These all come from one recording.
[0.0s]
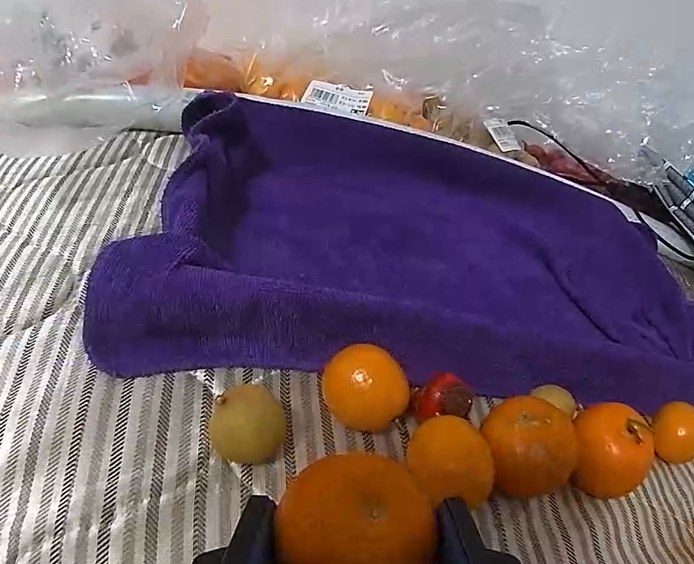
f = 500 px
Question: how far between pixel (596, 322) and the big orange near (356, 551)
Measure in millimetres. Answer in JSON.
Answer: {"value_mm": 254}

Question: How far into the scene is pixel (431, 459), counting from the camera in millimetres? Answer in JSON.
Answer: {"value_mm": 157}

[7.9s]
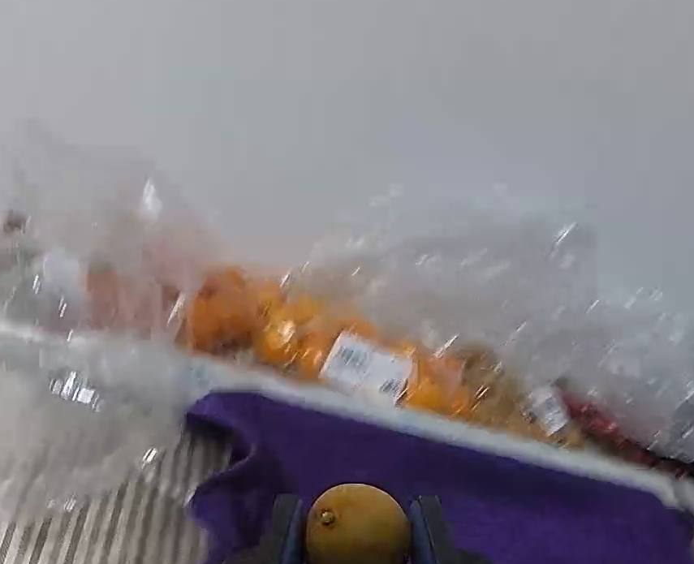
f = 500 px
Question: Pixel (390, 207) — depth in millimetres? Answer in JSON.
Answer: {"value_mm": 409}

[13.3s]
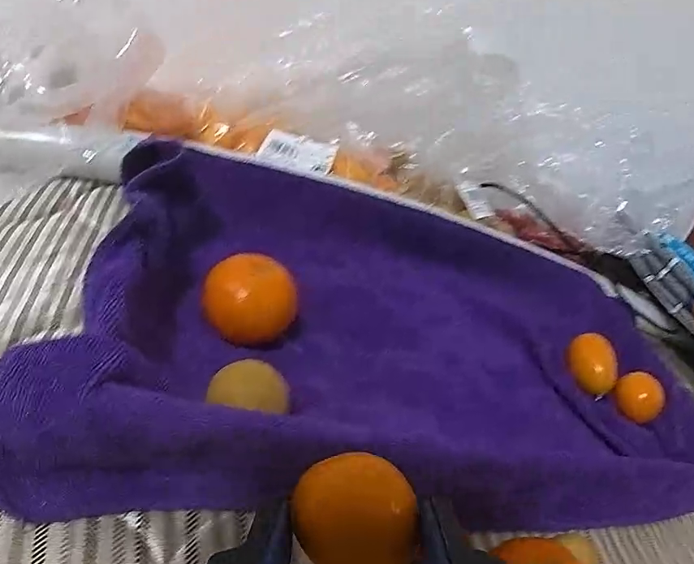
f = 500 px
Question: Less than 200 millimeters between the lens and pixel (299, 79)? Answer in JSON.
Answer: {"value": false}

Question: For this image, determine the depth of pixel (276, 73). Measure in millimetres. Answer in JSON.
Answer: {"value_mm": 409}

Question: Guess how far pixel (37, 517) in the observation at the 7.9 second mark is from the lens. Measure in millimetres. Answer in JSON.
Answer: {"value_mm": 179}

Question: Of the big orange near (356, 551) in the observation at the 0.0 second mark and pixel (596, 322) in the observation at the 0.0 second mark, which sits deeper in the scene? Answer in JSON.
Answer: {"value": "pixel (596, 322) in the observation at the 0.0 second mark"}

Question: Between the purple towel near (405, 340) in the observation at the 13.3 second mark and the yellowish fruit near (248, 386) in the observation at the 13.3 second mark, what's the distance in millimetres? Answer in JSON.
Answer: {"value_mm": 115}

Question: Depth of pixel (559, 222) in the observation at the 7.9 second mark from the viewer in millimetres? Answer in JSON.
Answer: {"value_mm": 439}

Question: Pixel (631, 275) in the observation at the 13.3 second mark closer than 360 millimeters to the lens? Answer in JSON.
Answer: {"value": false}

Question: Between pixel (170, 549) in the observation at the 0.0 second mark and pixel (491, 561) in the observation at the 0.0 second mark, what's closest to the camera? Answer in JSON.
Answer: {"value": "pixel (491, 561) in the observation at the 0.0 second mark"}

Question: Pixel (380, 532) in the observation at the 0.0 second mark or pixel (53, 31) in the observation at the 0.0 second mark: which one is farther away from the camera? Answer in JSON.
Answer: {"value": "pixel (53, 31) in the observation at the 0.0 second mark"}

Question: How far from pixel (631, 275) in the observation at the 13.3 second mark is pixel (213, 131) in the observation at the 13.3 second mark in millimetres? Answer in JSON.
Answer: {"value_mm": 425}

